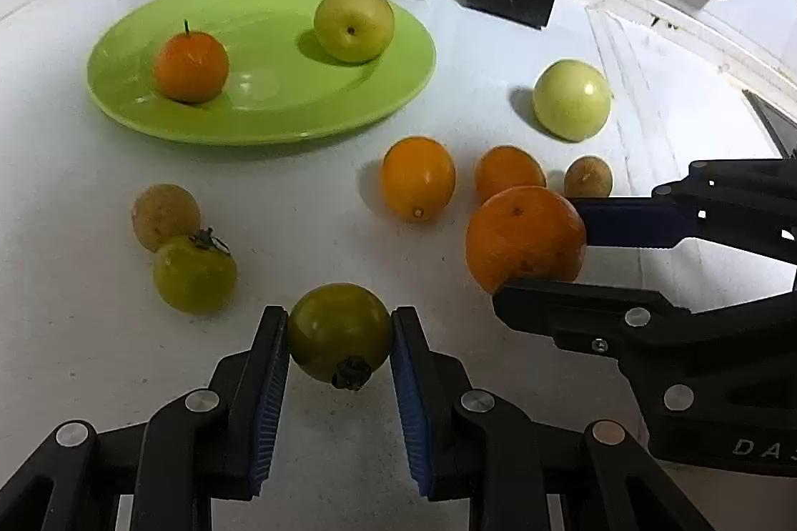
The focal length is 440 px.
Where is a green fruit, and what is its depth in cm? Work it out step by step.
Location: (337, 326)
Endpoints: (305, 372), (373, 294)
Apparent span = √((373 - 305)² + (372 - 294)²) = 103 px
Real span ≈ 2.7 cm
Depth = focal length × real span / apparent span = 440 × 2.7 / 103 = 11.5 cm
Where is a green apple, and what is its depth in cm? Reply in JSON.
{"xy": [353, 23], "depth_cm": 23.8}
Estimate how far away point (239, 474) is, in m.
0.064
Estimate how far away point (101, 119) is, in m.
0.224
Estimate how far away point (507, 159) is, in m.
0.183
